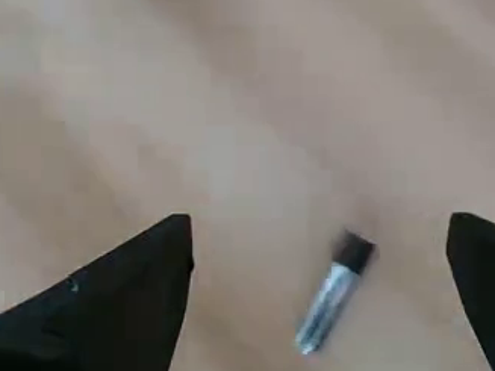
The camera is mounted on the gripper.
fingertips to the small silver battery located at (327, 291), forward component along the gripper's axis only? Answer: 7.3 centimetres
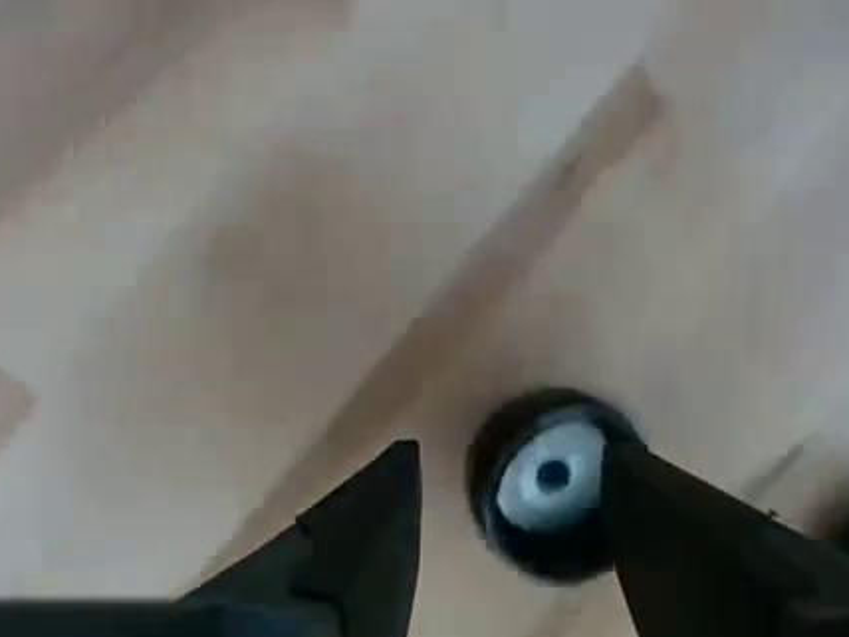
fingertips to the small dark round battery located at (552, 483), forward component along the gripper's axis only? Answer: 1.3 centimetres
